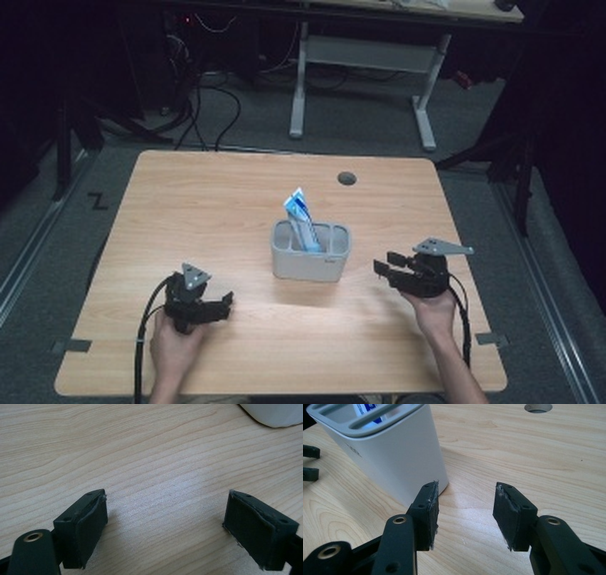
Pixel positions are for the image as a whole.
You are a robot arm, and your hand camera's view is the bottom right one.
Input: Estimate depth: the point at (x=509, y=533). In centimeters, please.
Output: ~8.4 cm
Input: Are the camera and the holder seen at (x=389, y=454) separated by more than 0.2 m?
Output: Nope
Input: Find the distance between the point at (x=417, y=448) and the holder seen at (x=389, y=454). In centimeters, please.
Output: ~2.7 cm
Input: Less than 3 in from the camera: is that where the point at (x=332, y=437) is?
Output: Nope
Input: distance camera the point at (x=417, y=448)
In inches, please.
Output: ~5.5 in
